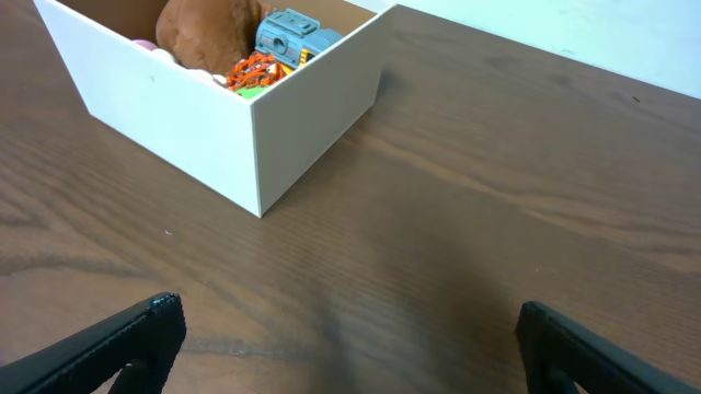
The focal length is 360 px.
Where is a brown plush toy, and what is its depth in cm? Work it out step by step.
Location: (205, 27)
Endpoints: (157, 37), (254, 37)
Apparent span = 254 - 157 = 97 px
True span: about 8.2 cm
Depth = focal length * true span / apparent span = 360 * 8.2 / 97 = 30.4 cm
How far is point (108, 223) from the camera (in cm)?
24.1
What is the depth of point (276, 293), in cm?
22.7
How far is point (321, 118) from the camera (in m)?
0.271
